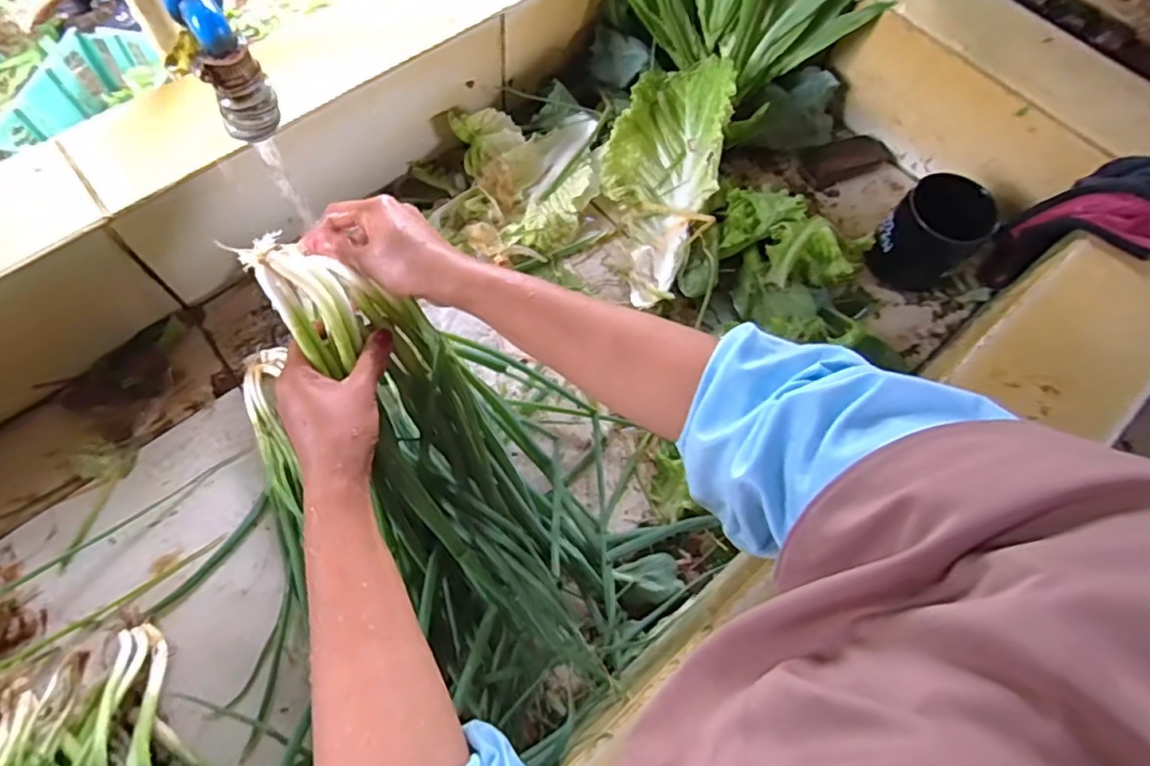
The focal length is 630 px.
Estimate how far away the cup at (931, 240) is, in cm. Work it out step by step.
Opposite edges: (881, 283), (980, 184)
Physical span ≈ 14.4 cm
Span in the image = √((980 − 881)² + (283 − 184)²) = 140 px
Depth = focal length × physical span ÷ span in the image = 630 × 14.4 ÷ 140 = 64.8 cm
